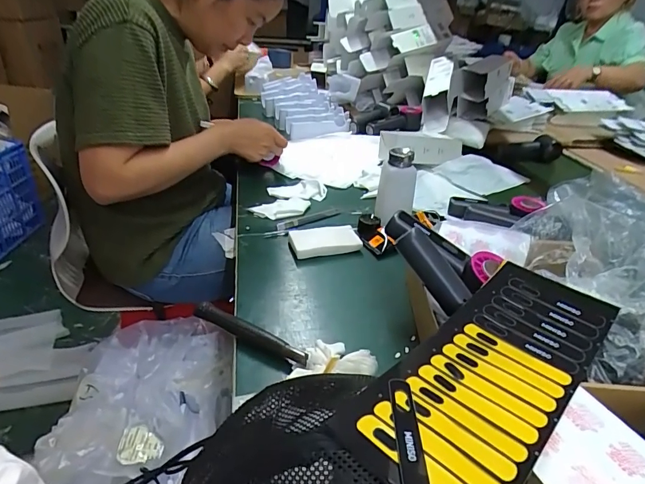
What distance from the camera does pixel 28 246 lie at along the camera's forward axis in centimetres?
174.5

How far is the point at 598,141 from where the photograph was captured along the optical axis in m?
1.14

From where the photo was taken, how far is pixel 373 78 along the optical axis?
3.957ft

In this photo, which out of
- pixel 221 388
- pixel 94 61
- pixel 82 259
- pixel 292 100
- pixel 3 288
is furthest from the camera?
pixel 3 288

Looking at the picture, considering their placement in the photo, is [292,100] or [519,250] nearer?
[519,250]

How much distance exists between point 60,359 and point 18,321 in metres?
0.25

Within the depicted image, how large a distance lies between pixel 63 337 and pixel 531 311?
1.42 m

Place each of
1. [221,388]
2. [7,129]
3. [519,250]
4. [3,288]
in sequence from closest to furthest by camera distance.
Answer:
[519,250] → [221,388] → [3,288] → [7,129]

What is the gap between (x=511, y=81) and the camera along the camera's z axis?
4.018 feet

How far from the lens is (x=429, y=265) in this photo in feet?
1.38

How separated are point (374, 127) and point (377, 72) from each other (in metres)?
0.26

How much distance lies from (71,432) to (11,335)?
1008 mm

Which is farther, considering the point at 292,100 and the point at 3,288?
the point at 3,288

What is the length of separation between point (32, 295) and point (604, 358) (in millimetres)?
1818

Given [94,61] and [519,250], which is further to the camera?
[94,61]

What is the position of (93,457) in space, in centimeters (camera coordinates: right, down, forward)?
(-29.8, 28.0, 54.1)

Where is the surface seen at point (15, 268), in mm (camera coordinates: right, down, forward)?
(-1238, 105, 1674)

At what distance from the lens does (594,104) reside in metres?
1.26

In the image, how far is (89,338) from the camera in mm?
1374

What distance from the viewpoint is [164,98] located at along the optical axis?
2.258 ft

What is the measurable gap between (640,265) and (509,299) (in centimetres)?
14.5

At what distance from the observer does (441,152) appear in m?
0.96

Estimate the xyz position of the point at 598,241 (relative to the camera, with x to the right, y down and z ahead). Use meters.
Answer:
(0.313, -0.001, 0.471)
